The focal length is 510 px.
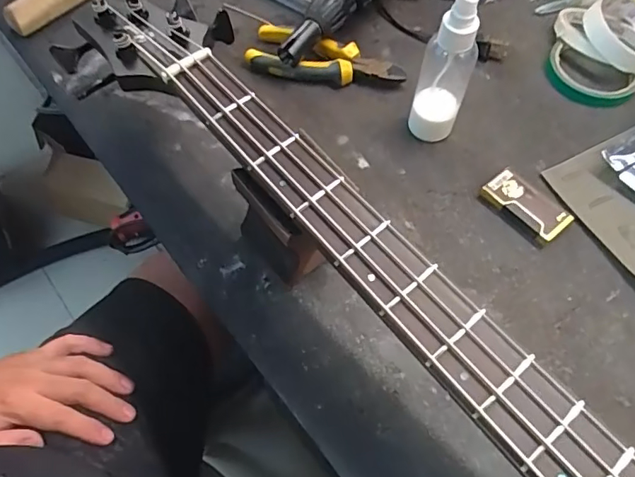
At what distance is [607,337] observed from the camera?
378 mm

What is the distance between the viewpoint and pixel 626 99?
0.485m

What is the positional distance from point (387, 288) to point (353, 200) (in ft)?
0.194

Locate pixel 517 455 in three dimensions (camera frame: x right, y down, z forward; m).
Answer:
(0.100, 0.108, 0.254)

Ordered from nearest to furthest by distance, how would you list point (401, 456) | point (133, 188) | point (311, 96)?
point (401, 456) → point (133, 188) → point (311, 96)

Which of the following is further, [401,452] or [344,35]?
[344,35]

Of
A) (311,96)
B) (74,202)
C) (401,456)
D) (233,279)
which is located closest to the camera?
(401,456)

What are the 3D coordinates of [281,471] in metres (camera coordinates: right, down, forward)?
(-0.075, 0.482, 1.054)

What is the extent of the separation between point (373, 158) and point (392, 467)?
10.02 inches

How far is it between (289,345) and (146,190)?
18.9 centimetres

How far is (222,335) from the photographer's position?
82.7 centimetres

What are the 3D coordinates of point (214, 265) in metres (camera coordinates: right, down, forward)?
(-0.082, 0.021, 0.407)

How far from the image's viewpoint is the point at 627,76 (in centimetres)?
48.9

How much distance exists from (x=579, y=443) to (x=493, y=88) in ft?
1.158

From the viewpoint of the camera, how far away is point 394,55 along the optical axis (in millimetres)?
535

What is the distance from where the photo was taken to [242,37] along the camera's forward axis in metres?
0.527

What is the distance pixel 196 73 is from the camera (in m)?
0.353

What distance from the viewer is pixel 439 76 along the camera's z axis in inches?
16.99

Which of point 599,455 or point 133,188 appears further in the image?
point 133,188

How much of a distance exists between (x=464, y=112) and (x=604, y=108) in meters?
0.138

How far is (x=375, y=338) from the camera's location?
1.234 ft

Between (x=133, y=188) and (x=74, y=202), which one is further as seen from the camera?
(x=74, y=202)

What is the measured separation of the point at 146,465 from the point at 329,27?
46.2 centimetres
